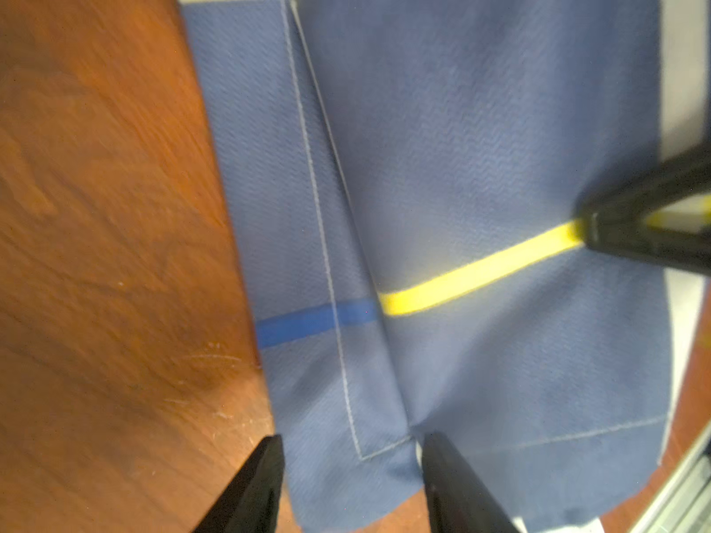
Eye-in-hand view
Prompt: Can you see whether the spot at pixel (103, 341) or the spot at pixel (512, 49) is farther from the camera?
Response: spot at pixel (103, 341)

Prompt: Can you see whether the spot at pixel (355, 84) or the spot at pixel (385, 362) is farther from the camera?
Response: spot at pixel (385, 362)

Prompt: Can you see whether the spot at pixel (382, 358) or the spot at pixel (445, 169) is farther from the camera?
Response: spot at pixel (382, 358)

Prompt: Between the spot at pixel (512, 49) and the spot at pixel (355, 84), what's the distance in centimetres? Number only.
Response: 4.3

